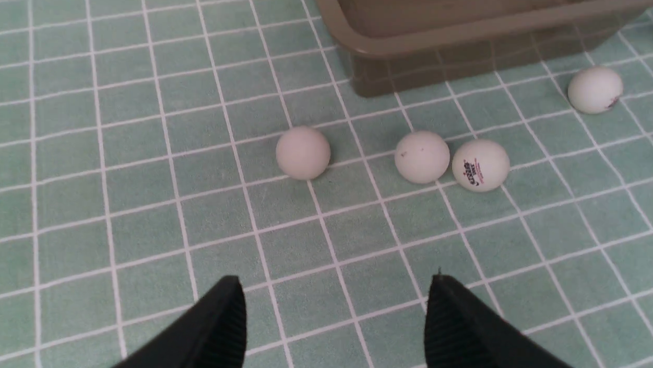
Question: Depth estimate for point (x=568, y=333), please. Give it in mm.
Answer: It's about 317 millimeters away.

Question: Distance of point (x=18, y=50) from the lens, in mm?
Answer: About 401 millimeters from the camera.

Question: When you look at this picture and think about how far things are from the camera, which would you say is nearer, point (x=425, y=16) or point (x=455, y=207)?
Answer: Point (x=455, y=207) is closest.

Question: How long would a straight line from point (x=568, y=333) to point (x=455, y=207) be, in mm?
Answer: They're about 112 millimeters apart.

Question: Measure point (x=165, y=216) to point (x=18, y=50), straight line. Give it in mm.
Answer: ~208 millimeters

